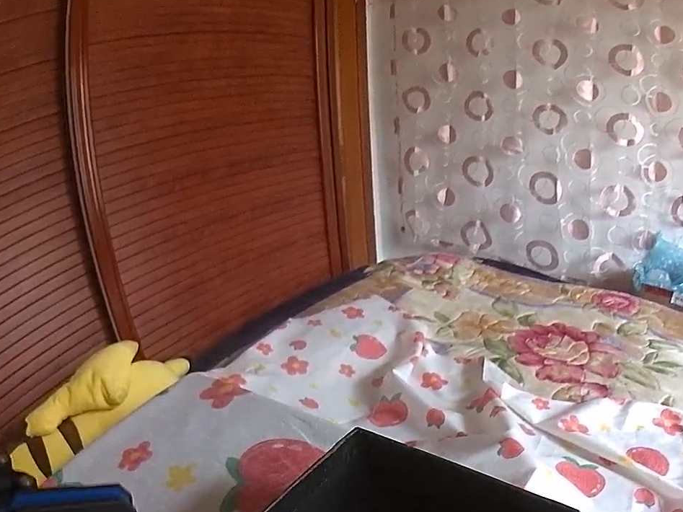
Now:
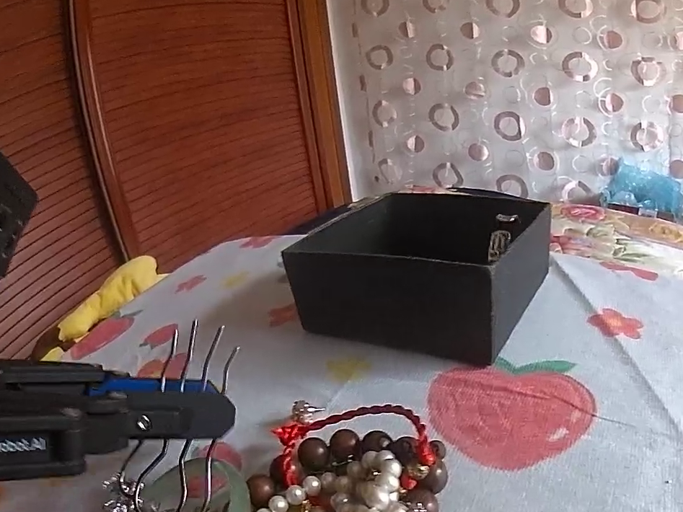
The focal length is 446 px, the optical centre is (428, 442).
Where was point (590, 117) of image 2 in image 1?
[631, 186]
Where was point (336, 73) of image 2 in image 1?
[370, 111]
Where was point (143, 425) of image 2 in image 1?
moved
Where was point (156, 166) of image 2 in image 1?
[152, 220]
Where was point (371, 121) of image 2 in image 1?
[402, 167]
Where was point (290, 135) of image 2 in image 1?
[307, 187]
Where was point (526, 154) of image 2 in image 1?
[561, 220]
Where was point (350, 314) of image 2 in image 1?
out of view
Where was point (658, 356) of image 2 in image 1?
out of view
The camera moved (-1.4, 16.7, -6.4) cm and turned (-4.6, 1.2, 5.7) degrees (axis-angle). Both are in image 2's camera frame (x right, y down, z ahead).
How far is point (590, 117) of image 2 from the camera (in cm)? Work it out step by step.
In image 1: (631, 186)
Lens distortion: too large to triangulate
Depth: about 145.9 cm
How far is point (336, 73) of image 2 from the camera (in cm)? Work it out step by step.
In image 1: (370, 111)
Lens distortion: too large to triangulate
Depth: about 165.4 cm
